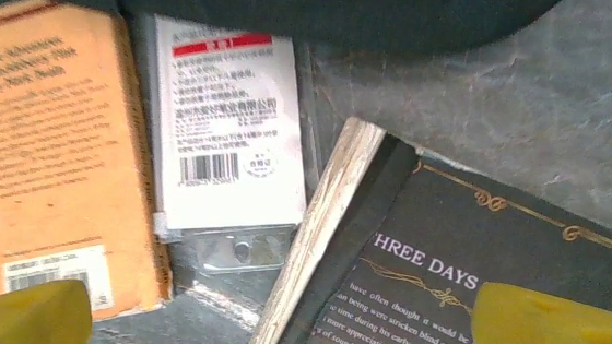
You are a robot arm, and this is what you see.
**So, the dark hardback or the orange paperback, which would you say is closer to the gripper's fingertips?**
The dark hardback.

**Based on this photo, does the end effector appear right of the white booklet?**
Yes.

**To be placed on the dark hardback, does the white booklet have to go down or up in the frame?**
Down.

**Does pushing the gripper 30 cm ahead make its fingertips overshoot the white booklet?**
Yes.

